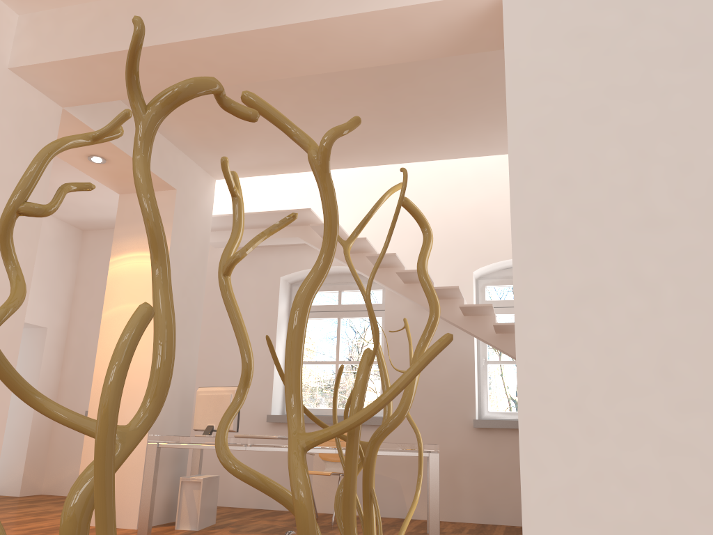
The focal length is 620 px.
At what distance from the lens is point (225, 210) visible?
7.91 m

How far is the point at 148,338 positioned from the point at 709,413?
5.64 m

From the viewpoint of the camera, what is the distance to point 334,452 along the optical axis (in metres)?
4.65

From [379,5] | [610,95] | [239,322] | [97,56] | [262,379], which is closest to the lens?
[610,95]

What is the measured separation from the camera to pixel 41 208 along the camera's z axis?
502 mm

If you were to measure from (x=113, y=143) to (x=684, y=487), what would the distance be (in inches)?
208

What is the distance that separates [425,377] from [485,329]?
104cm

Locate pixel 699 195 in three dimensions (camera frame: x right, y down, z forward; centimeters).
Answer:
(15, -3, 28)

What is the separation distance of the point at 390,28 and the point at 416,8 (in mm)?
214

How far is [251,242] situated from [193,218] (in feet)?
18.7

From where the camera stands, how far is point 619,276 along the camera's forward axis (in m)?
0.28

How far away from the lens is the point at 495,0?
3218 millimetres

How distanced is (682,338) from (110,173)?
19.1ft

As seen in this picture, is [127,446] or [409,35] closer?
[127,446]

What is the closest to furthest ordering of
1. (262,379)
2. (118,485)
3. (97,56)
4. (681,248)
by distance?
(681,248) < (97,56) < (118,485) < (262,379)

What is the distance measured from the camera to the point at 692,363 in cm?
26

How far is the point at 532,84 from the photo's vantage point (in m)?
0.31

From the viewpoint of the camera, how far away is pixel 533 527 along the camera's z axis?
0.26m

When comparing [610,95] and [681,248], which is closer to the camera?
[681,248]

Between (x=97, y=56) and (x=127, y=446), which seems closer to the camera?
(x=127, y=446)

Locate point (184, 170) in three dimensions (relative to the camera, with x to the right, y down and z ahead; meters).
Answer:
(-1.67, -0.94, 5.99)

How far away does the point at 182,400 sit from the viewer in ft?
19.0

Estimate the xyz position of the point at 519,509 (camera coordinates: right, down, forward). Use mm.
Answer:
(1606, 2380, 6074)
